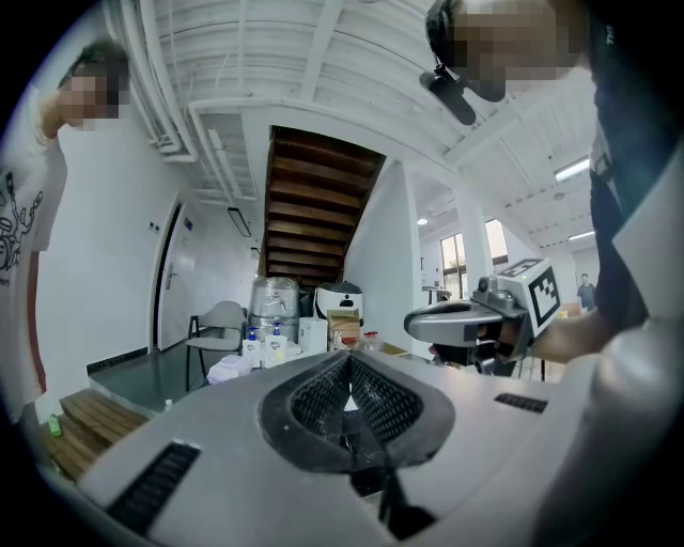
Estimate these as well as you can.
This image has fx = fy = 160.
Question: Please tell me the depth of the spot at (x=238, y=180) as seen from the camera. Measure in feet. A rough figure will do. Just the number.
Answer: 7

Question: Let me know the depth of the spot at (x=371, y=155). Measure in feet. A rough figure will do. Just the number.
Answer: 5

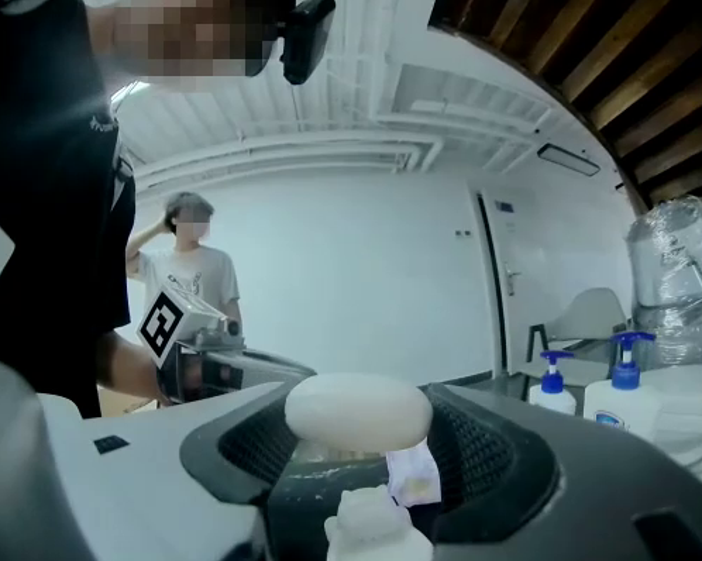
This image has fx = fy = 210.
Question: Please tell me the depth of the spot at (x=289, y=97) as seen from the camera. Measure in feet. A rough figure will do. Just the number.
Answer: 5

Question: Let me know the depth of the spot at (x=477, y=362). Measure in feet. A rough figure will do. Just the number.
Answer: 6

